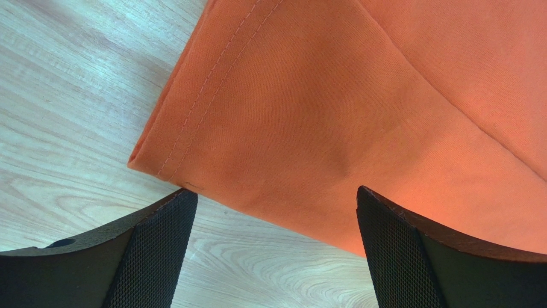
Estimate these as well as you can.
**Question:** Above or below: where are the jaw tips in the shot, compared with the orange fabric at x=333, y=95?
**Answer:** below

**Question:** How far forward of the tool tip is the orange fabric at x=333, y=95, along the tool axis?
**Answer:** approx. 3.4cm

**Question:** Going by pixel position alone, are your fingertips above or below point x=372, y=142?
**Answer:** below

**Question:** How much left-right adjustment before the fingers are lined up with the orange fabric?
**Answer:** 2.9cm right

